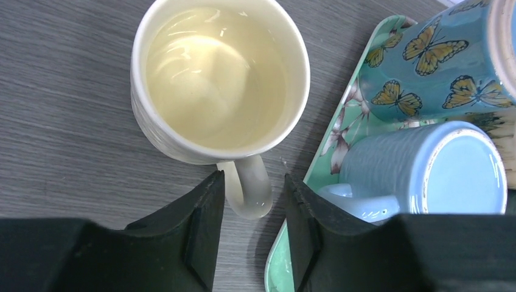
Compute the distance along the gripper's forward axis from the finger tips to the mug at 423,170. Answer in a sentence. Looking down the gripper's axis, the fingertips are behind the mug at 423,170 by 15 mm.
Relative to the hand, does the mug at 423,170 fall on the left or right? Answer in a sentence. Measured against the claw, the mug at 423,170 lies right.
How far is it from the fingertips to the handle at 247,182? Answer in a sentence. From the end effector fingertips to the handle at 247,182 it is 10 mm.
